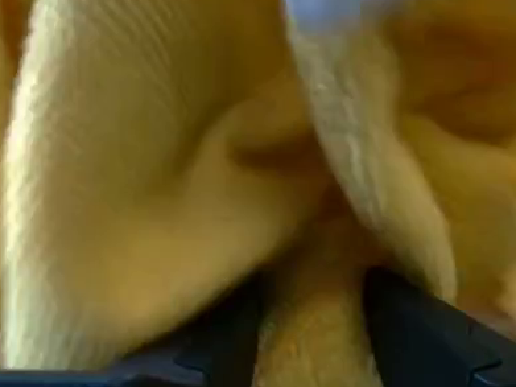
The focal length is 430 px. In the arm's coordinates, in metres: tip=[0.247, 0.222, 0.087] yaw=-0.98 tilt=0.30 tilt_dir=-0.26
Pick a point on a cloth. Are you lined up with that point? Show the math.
Cloth: pixel (133, 144)
Where the gripper would land: (318, 288)
Error right in the picture ≈ -0.041 m
Error up in the picture ≈ 0.037 m
Picture right, in the arm's axes = (cos(yaw), sin(yaw)) = (cos(-0.98), sin(-0.98)) = (0.557, -0.830)
Picture up, in the arm's axes = (-sin(yaw), cos(yaw)) = (0.830, 0.557)
Move = error right × picture right + error up × picture up = -0.041 × (0.557, -0.830) + 0.037 × (0.830, 0.557) = (0.008, 0.055) m
Goal = tip + move = (0.247, 0.222) + (0.008, 0.055) = (0.255, 0.277) m
Distance to move = √(0.008² + 0.055²) = 0.056 m
Lined up (within 0.02 m)? 0.056 ≥ 0.02, so no
